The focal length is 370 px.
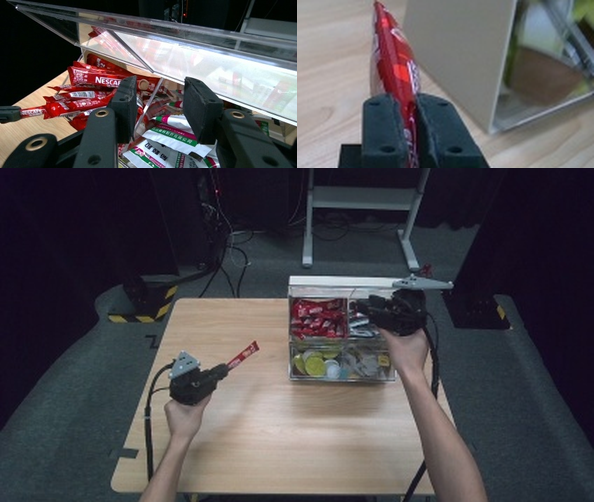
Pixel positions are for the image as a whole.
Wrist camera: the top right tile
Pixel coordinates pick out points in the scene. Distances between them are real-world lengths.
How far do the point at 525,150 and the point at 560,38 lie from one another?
93mm

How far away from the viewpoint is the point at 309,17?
1.154 feet

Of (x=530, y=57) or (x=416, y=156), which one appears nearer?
(x=416, y=156)

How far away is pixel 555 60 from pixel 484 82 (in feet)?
0.17

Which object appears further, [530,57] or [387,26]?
[530,57]

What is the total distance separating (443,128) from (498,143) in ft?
0.68

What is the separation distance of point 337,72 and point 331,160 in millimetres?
93

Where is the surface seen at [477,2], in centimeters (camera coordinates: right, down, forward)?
(2.0, -5.5, 26.4)

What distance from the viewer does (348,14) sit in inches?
14.68

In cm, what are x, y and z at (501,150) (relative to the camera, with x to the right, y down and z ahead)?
(4.0, 4.9, 28.4)

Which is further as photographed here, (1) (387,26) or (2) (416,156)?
(1) (387,26)

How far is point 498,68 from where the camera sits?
0.27m

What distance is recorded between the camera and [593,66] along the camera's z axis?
22.3 centimetres

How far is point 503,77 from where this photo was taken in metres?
0.28

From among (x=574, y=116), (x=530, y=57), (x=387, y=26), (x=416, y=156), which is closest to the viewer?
(x=416, y=156)

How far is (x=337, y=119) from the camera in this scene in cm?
26.1

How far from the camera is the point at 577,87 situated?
24.4 centimetres

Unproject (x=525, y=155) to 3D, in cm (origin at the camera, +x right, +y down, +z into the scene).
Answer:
(5.7, 5.3, 28.6)

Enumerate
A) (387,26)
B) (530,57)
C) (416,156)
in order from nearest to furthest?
(416,156), (387,26), (530,57)

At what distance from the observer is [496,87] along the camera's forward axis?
0.893 ft

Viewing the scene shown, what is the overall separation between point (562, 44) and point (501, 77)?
0.06 metres

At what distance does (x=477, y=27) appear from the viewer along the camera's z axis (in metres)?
0.27

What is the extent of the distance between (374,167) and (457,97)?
0.23m
